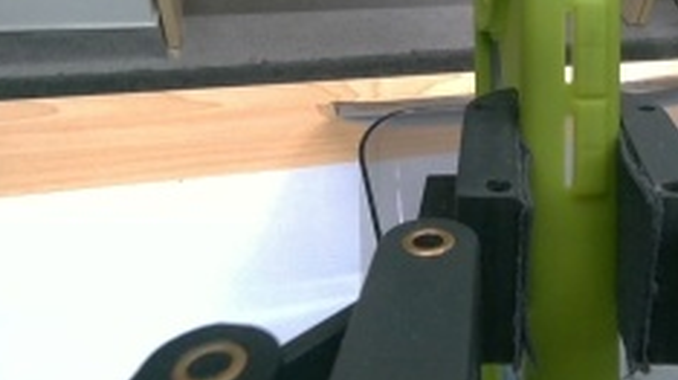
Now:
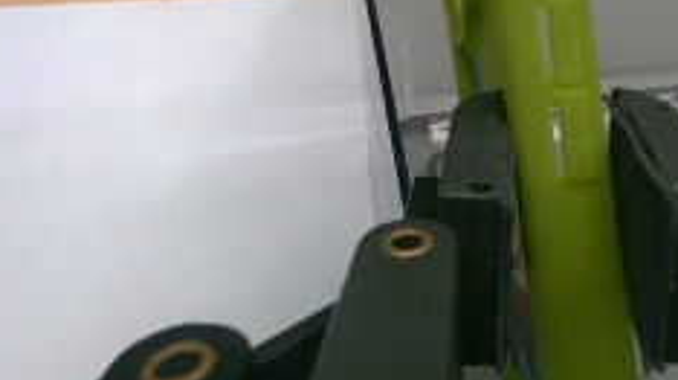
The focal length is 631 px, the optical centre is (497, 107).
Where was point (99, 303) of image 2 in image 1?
out of view
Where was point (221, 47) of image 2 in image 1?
[229, 225]
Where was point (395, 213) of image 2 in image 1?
hidden
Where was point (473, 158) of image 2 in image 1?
on the gripper
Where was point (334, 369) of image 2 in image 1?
on the gripper
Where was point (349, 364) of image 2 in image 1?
on the gripper
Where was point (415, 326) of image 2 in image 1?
on the gripper
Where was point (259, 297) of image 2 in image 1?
out of view
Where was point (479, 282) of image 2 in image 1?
on the gripper
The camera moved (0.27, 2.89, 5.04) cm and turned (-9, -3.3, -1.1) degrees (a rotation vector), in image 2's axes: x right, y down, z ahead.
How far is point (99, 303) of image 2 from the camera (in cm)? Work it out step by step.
Same point in image 1: out of view, so can't triangulate
Depth ≈ 17.5 cm
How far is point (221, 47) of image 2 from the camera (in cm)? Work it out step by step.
Same point in image 1: (229, 225)
Lens distortion: small
Without the rotation = (229, 225) rotated by (9, 3.3, 1.1) degrees = (274, 118)
Disparity in y = 118 − 47 = 71 px
Pixels from centre = 118 − 107 = 11 px
Depth = (focal length × move down − pixels from centre × move ahead) ÷ disparity = (631 × 2.89 − 11 × 5.04) ÷ 71 = (1823.59 − 55.44) ÷ 71 = 1768.15 ÷ 71 = 24.9 cm
